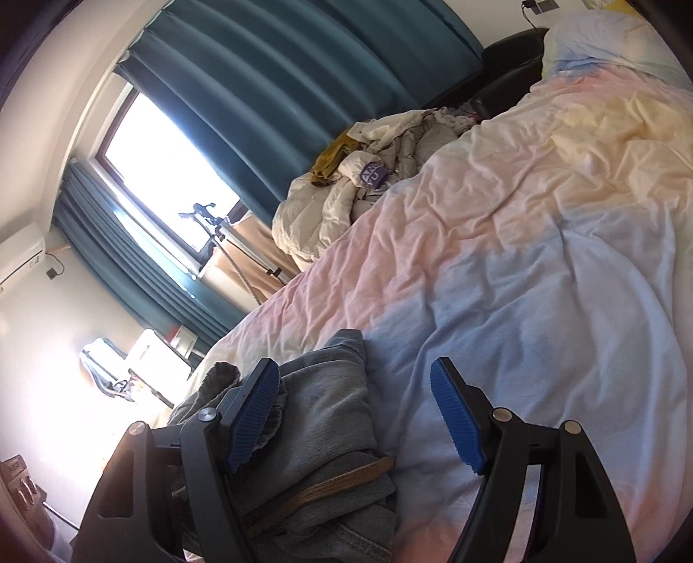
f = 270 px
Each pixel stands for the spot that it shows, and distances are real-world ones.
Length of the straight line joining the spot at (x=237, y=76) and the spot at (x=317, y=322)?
My estimate is 146.8 cm.
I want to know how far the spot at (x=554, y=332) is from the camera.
The camera is 15.0 cm from the spot at (x=554, y=332).
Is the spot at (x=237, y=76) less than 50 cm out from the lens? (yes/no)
no
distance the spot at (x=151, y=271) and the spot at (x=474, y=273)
My estimate is 193.7 cm.
